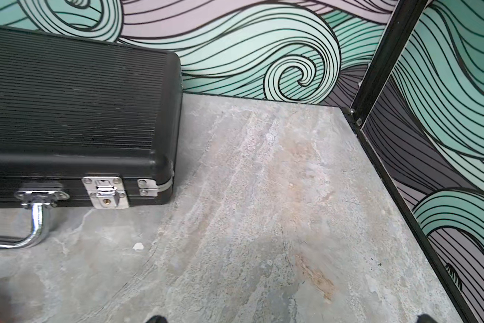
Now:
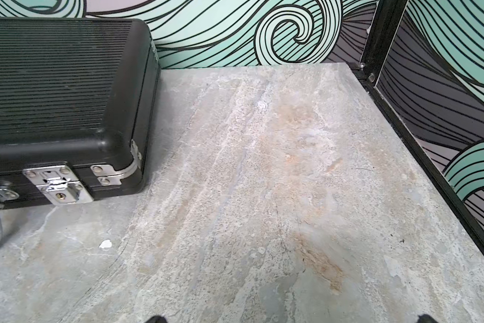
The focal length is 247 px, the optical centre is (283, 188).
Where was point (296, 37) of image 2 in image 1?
[299, 81]
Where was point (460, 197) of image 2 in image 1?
[425, 232]
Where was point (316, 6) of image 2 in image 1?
[320, 59]
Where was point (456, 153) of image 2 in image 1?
[423, 196]
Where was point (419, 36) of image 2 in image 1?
[400, 97]
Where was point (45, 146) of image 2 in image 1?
[104, 159]
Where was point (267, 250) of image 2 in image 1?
[274, 263]
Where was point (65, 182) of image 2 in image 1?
[112, 190]
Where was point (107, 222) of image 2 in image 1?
[138, 227]
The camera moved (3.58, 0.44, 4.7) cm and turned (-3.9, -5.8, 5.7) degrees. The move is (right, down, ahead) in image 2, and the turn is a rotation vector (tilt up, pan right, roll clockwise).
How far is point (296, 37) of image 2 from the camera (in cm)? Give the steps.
Same point in image 1: (299, 81)
Lens distortion: small, but non-square pixels can throw off triangulation
Depth by eye ~ 40.8 cm
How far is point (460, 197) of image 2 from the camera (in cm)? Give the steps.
Same point in image 1: (425, 232)
Lens distortion: small
Corrected for the turn = (425, 232) rotated by (3.9, 5.8, -5.7) degrees = (462, 201)
Parallax in y = 201 - 197 = 4 px, too small to triangulate
Depth by eye ~ 30.3 cm
